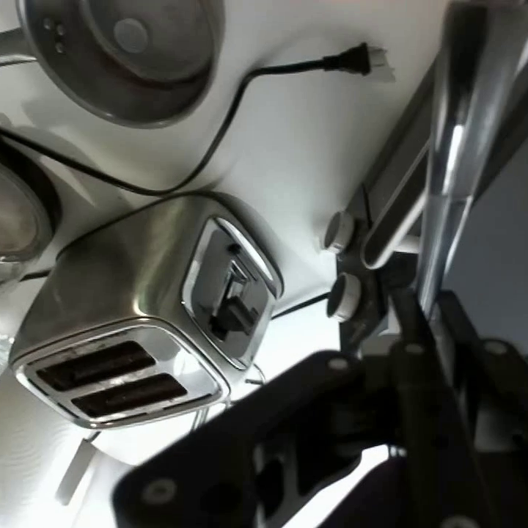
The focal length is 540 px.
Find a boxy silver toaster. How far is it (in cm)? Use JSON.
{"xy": [147, 320], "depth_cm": 47.6}
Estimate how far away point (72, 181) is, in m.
0.620
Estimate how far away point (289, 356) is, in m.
0.800
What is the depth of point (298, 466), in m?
0.114
